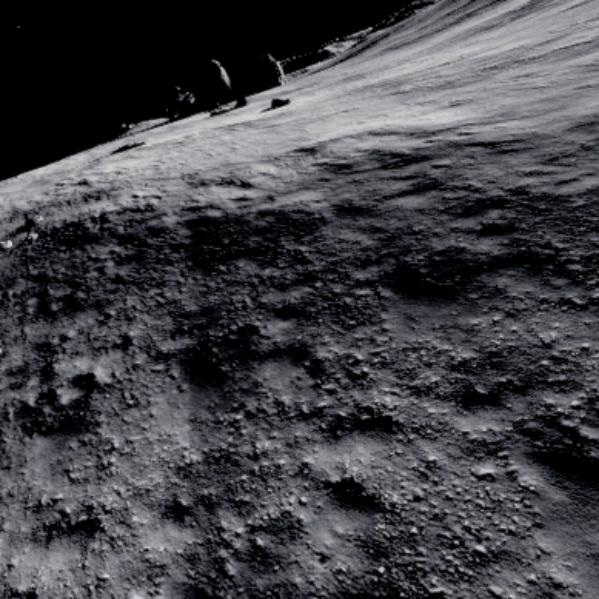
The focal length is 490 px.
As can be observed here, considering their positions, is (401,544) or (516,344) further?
(516,344)

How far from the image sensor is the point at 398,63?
43797 mm

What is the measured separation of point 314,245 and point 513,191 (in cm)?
428

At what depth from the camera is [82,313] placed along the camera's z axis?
1191cm

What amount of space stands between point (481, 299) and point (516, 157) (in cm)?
556

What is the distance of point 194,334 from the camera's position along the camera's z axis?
994 centimetres

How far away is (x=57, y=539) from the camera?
22.0ft

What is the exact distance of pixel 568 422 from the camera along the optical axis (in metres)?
5.93

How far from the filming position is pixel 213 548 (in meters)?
6.04

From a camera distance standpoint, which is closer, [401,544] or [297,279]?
[401,544]

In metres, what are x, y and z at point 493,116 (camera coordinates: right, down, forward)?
(5.91, -5.74, 15.38)

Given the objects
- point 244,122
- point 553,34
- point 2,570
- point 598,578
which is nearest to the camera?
point 598,578

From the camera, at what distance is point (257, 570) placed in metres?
5.67

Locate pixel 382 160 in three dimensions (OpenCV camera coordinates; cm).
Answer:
(244, -424, 1477)

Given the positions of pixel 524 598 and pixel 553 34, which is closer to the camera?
pixel 524 598

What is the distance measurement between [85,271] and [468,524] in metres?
12.1

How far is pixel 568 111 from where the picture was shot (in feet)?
44.1

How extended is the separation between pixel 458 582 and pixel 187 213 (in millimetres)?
13110

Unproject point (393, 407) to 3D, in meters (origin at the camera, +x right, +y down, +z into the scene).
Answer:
(1.21, 1.38, 6.93)

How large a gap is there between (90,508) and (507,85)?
60.8 feet

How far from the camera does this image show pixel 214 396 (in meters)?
8.27

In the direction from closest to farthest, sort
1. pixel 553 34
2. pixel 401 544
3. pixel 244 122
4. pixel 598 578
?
1. pixel 598 578
2. pixel 401 544
3. pixel 553 34
4. pixel 244 122

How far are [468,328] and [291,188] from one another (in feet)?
28.9
